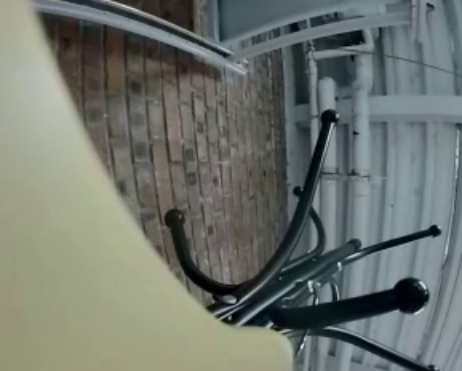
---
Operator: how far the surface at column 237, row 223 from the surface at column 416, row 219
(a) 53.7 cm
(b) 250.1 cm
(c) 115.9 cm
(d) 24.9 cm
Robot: (c) 115.9 cm
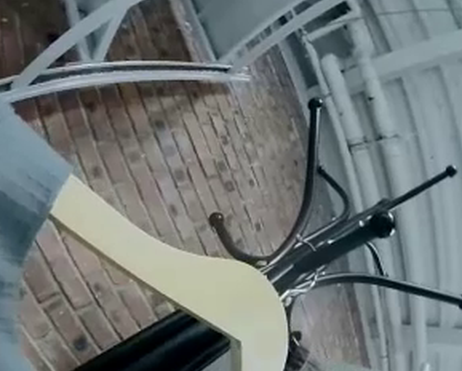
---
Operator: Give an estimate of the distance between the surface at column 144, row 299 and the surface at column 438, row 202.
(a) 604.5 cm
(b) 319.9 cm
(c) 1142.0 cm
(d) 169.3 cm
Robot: (d) 169.3 cm
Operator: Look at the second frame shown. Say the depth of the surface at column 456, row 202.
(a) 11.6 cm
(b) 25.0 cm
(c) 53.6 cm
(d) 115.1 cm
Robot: (d) 115.1 cm
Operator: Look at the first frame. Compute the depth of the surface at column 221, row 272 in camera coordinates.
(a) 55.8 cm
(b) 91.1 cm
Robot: (b) 91.1 cm
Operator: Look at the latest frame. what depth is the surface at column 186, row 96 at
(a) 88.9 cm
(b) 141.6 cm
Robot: (a) 88.9 cm
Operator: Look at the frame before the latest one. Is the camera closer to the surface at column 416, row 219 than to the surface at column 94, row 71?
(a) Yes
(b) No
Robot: (b) No
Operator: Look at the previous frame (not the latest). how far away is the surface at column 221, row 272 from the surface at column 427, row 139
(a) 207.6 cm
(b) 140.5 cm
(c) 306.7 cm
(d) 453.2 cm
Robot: (b) 140.5 cm
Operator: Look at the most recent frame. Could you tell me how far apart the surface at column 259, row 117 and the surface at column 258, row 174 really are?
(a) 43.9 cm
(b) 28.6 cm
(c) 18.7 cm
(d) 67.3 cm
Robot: (b) 28.6 cm
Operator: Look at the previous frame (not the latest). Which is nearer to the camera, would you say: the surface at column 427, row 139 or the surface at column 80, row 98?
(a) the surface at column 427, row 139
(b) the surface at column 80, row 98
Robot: (b) the surface at column 80, row 98
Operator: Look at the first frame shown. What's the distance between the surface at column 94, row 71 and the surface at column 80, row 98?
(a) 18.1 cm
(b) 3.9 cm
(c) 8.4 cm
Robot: (c) 8.4 cm
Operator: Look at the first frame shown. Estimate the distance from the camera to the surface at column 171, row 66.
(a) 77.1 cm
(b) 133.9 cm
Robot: (a) 77.1 cm
